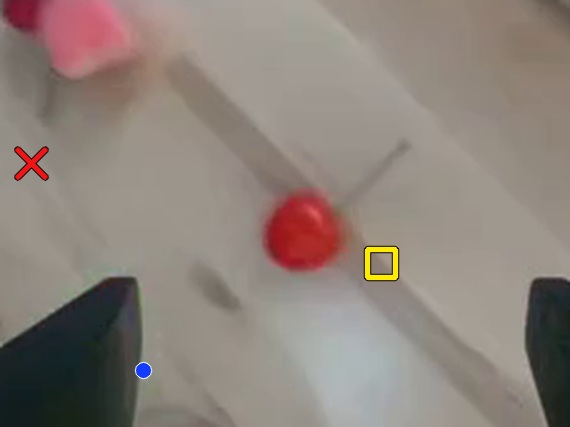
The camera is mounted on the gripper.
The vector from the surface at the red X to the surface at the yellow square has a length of 130 millimetres.
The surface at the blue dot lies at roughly 285 millimetres from the camera.
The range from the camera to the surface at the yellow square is 268 millimetres.
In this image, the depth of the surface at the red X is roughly 293 millimetres.
